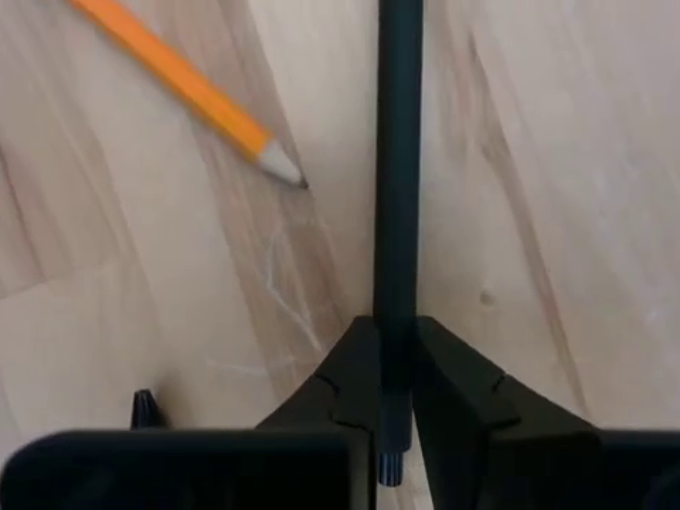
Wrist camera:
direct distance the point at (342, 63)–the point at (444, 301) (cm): 5.6
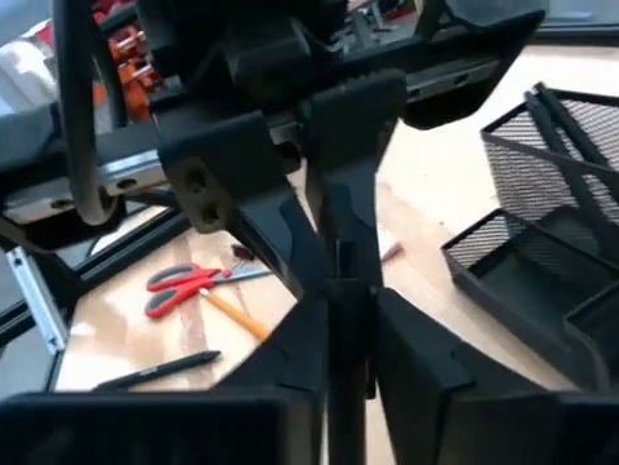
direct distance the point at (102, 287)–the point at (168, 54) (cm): 54.6
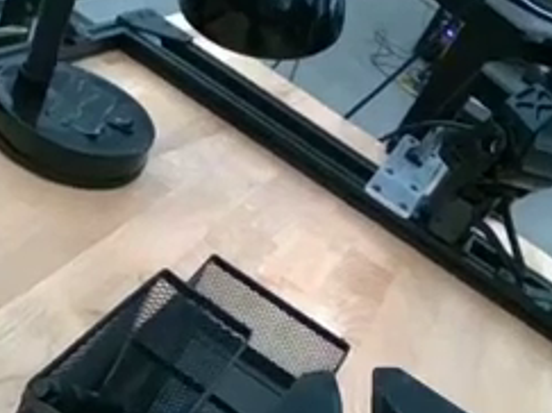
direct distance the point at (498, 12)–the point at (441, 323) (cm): 67.7
